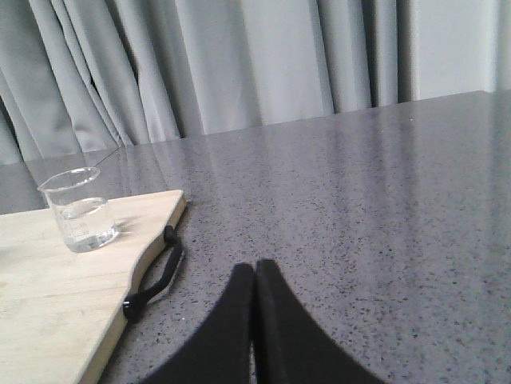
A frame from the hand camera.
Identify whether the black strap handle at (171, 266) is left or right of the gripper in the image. Left.
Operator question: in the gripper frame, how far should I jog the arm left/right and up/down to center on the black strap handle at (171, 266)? Left: 64 millimeters; down: 91 millimeters.
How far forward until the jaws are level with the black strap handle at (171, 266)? About 158 millimeters.
